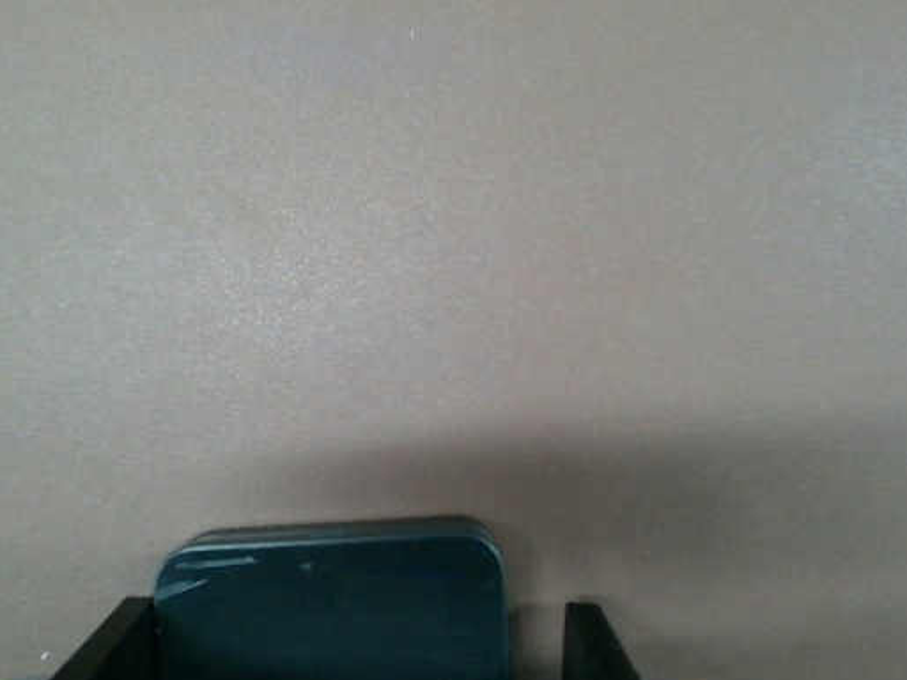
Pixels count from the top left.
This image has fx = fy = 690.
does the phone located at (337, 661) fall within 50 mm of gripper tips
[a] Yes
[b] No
a
